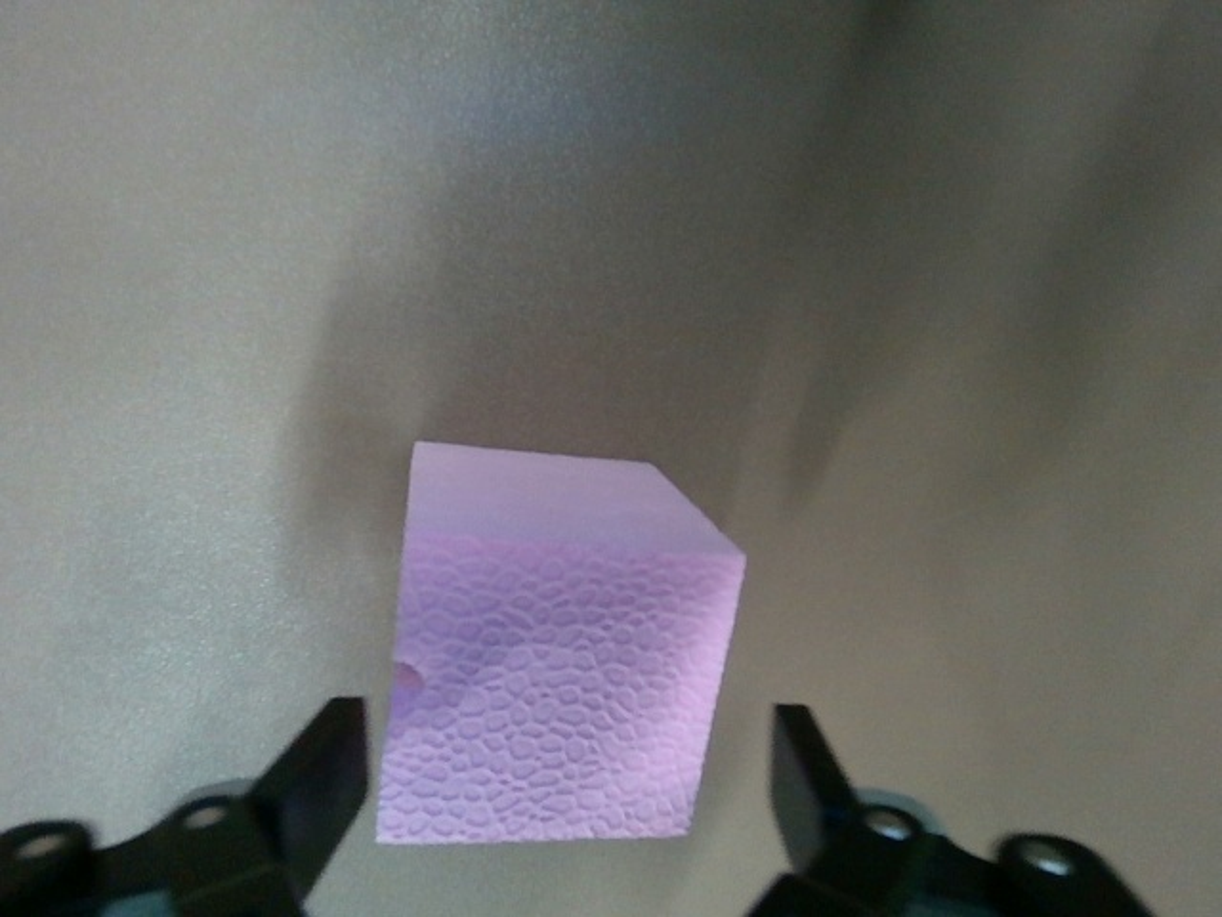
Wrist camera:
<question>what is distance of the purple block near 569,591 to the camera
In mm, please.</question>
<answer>128 millimetres.</answer>
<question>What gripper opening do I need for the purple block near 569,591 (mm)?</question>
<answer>59 millimetres.</answer>
